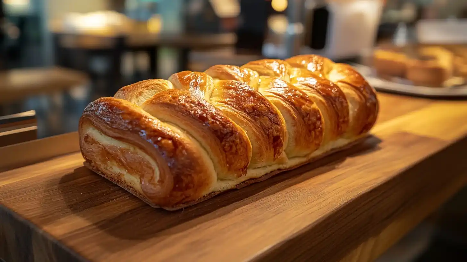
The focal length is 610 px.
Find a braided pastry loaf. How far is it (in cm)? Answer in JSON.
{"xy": [224, 125], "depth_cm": 45.6}
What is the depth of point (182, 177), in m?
0.445
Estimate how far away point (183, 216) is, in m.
0.448
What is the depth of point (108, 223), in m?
0.439
